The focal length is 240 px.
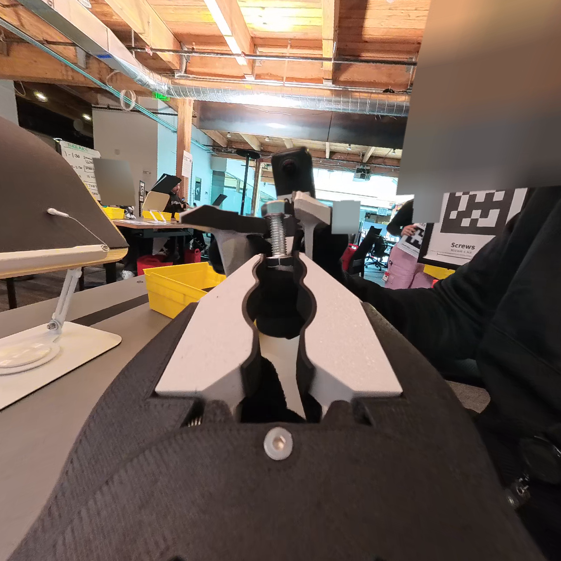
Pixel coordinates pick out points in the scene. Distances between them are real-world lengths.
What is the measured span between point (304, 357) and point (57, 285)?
3270mm

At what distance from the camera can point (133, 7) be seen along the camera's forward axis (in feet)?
9.696

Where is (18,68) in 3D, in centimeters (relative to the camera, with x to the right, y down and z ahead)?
(-507.1, -410.4, 455.6)

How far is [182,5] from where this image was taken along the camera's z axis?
307.2cm

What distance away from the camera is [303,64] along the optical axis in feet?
11.683

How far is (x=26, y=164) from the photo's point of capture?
1.287 feet

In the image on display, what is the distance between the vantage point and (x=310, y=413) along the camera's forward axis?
335 mm

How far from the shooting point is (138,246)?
9.105ft

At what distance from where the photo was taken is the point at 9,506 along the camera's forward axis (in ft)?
0.659

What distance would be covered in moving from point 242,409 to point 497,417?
29.4 cm

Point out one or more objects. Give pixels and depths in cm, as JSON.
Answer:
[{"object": "nut", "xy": [280, 261], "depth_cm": 14.1}]

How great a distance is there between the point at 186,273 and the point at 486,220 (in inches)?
30.21

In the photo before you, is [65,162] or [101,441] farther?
[65,162]

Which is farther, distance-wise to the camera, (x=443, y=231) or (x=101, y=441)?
(x=443, y=231)

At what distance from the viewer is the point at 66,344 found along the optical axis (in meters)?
0.413

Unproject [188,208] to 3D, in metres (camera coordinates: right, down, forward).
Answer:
(-1.427, -1.126, 3.666)

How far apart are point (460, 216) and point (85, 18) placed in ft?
14.468

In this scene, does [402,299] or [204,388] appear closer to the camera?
[204,388]
